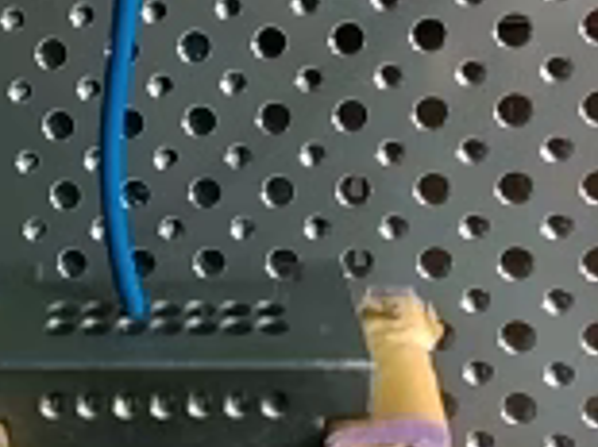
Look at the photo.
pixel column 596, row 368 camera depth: 31.4 centimeters.
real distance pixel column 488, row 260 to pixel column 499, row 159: 2.7 centimeters.
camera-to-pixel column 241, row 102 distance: 30.5 centimeters.
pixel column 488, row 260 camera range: 30.9 centimeters.
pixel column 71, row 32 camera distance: 30.5 centimeters.
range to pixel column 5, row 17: 30.7 centimeters.
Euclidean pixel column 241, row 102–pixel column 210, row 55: 1.5 centimeters.
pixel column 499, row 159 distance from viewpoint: 30.2 centimeters.
